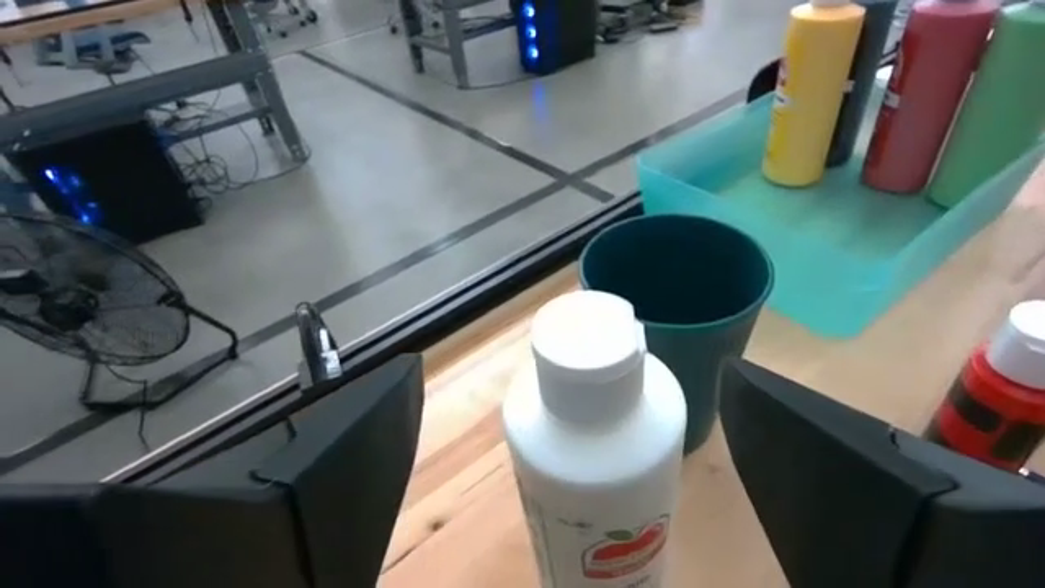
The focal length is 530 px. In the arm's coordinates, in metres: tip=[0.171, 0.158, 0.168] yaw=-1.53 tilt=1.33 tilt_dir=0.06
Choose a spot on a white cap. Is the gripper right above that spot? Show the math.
White cap: at (590, 351)
Going straight down, the gripper lands at: (579, 486)
Error right in the image ≈ 0.004 m
Error up in the image ≈ 0.011 m
Image right, in the arm's axes = (cos(yaw), sin(yaw)) = (cos(-1.53), sin(-1.53)) = (0.041, -0.999)
Image up, in the arm's axes = (-sin(yaw), cos(yaw)) = (0.999, 0.041)
Move = error right · image right + error up · image up = 0.004 · (0.041, -0.999) + 0.011 · (0.999, 0.041) = (0.011, -0.004) m
New position = tip + move = (0.171, 0.158) + (0.011, -0.004) = (0.182, 0.154) m
Distance to move = √(0.011² + (-0.004)²) = 0.012 m
Lined up (within 0.02 m)? 0.012 < 0.02, so yes
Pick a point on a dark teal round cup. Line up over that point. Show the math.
Dark teal round cup: at (678, 311)
Going straight down, the gripper lands at: (579, 486)
Error right in the image ≈ 0.062 m
Error up in the image ≈ 0.147 m
Image right, in the arm's axes = (cos(yaw), sin(yaw)) = (cos(-1.53), sin(-1.53)) = (0.041, -0.999)
Image up, in the arm's axes = (-sin(yaw), cos(yaw)) = (0.999, 0.041)
Move = error right · image right + error up · image up = 0.062 · (0.041, -0.999) + 0.147 · (0.999, 0.041) = (0.149, -0.056) m
New position = tip + move = (0.171, 0.158) + (0.149, -0.056) = (0.320, 0.102) m
Distance to move = √(0.149² + (-0.056)²) = 0.159 m
Lined up to begin with (within 0.02 m)? 0.159 ≥ 0.02, so no
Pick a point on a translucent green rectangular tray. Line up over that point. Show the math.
Translucent green rectangular tray: at (849, 260)
Going straight down, the gripper lands at: (579, 486)
Error right in the image ≈ 0.156 m
Error up in the image ≈ 0.163 m
Image right, in the arm's axes = (cos(yaw), sin(yaw)) = (cos(-1.53), sin(-1.53)) = (0.041, -0.999)
Image up, in the arm's axes = (-sin(yaw), cos(yaw)) = (0.999, 0.041)
Move = error right · image right + error up · image up = 0.156 · (0.041, -0.999) + 0.163 · (0.999, 0.041) = (0.169, -0.149) m
New position = tip + move = (0.171, 0.158) + (0.169, -0.149) = (0.340, 0.009) m
Distance to move = √(0.169² + (-0.149)²) = 0.225 m
Lined up to begin with (within 0.02 m)? 0.225 ≥ 0.02, so no
